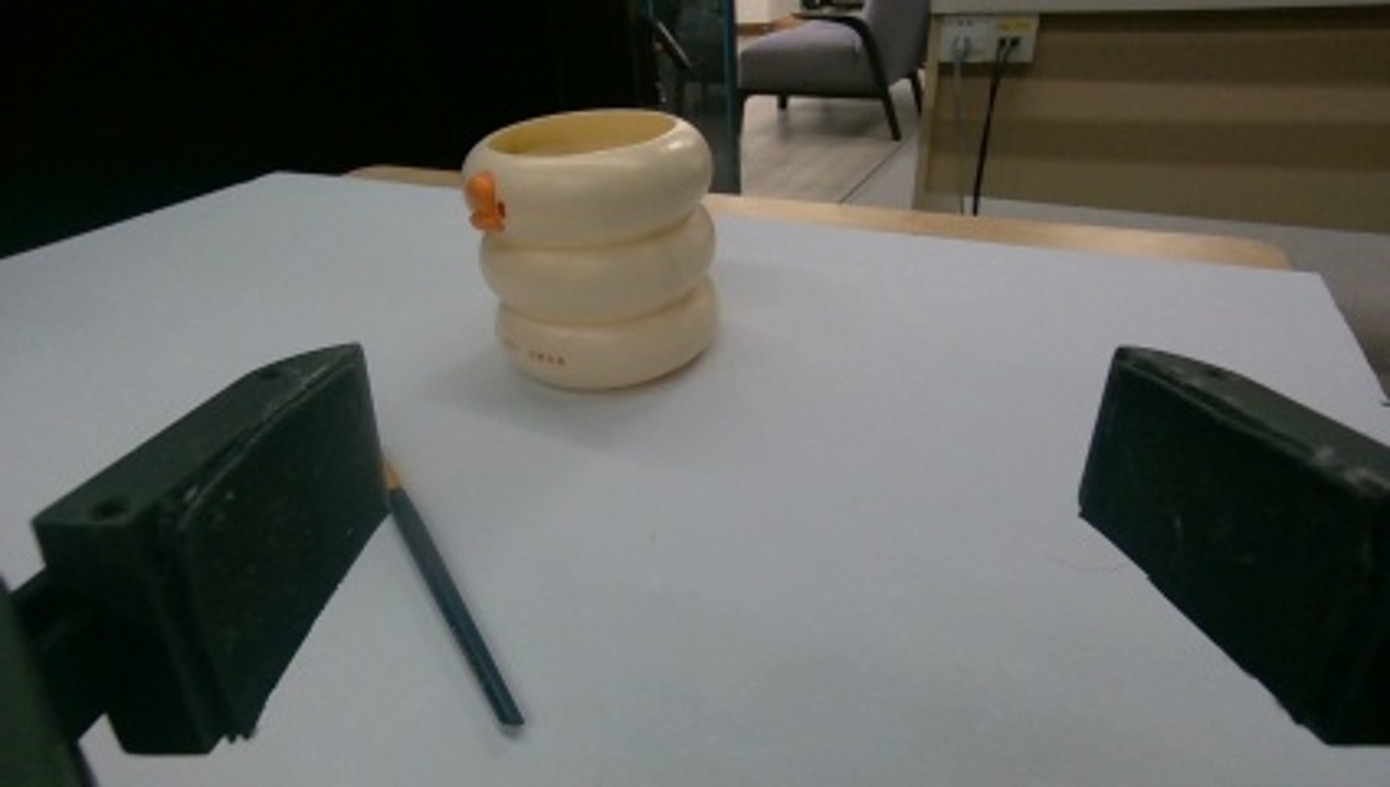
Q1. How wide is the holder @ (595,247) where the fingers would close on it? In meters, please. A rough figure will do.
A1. 0.09 meters

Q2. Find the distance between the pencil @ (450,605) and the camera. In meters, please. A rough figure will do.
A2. 0.20 meters

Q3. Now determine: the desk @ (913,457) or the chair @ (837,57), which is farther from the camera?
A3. The chair

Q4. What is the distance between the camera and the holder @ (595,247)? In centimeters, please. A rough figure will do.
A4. 27 centimeters

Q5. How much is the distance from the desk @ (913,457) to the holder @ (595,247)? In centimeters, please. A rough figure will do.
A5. 14 centimeters

